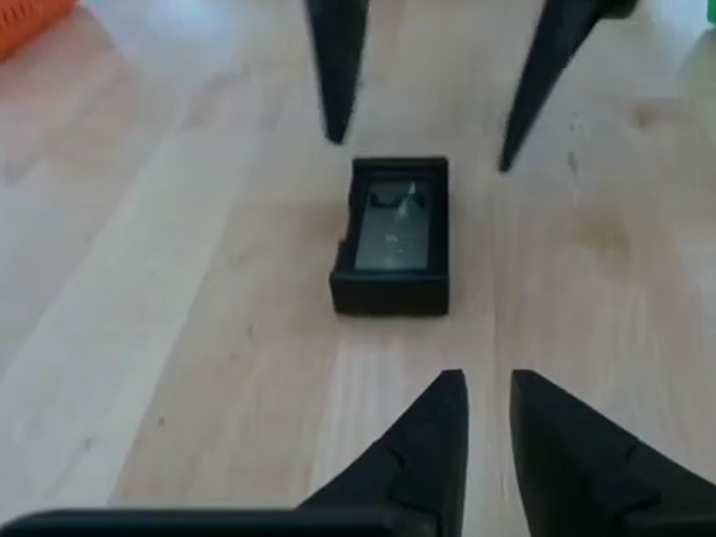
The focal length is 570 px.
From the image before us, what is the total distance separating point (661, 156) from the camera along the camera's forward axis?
0.21 meters

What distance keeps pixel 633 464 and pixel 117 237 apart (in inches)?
7.53

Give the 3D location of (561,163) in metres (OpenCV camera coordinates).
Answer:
(0.081, -0.042, 0.217)

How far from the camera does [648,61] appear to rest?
0.27 meters

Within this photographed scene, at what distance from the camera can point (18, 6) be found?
13.04 inches

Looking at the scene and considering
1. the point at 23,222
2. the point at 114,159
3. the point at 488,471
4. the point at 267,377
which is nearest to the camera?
the point at 488,471

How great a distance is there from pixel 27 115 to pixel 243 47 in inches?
4.28

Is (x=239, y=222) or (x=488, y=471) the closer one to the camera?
(x=488, y=471)

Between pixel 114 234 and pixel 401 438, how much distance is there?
16.9cm

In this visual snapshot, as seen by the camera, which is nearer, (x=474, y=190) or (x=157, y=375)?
(x=157, y=375)

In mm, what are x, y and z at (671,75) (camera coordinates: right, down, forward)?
(152, -94, 258)

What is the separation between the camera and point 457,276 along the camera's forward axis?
7.05 inches

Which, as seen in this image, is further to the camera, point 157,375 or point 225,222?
point 225,222

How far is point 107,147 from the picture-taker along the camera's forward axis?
25.6cm

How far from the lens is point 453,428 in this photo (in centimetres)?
7.8

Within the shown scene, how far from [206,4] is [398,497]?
14.73 inches

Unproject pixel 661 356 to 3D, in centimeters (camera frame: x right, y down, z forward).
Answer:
(8.5, 2.5, 14.8)

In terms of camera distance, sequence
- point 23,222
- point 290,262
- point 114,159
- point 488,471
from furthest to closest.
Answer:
point 114,159, point 23,222, point 290,262, point 488,471

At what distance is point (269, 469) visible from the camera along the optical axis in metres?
0.14

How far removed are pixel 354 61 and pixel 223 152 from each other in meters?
0.08

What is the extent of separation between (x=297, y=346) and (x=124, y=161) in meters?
0.13

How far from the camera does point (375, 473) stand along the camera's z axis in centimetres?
6.5

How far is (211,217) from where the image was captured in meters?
0.21
